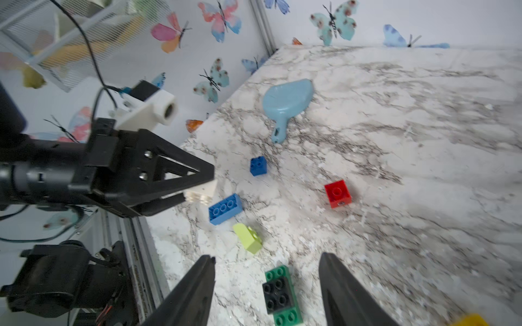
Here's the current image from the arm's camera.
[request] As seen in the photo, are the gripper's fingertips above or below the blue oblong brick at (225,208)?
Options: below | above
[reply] below
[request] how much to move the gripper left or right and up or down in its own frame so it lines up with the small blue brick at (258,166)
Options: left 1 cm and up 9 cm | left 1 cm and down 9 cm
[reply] left 1 cm and down 9 cm
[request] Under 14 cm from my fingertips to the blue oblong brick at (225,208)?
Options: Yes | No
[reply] No
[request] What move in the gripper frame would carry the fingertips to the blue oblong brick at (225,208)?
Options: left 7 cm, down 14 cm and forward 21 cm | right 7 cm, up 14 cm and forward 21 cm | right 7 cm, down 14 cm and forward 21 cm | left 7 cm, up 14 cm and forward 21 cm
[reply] left 7 cm, down 14 cm and forward 21 cm
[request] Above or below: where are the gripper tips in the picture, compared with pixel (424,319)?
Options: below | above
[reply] above
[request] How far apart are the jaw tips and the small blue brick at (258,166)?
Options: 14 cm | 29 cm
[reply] 29 cm
